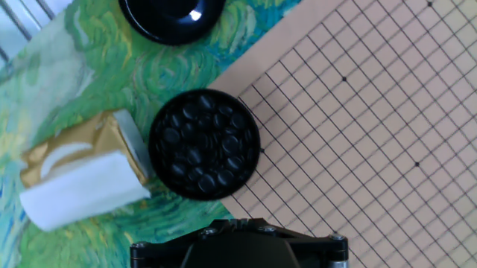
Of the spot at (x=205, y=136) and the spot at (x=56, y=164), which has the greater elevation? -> The spot at (x=56, y=164)
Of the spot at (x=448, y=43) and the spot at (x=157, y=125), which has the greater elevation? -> The spot at (x=157, y=125)
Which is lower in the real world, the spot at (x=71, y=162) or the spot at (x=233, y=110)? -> The spot at (x=233, y=110)
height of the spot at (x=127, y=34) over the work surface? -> Approximately 0.00 m
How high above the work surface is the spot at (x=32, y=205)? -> Approximately 0.06 m
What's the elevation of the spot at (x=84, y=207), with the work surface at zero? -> Approximately 0.05 m
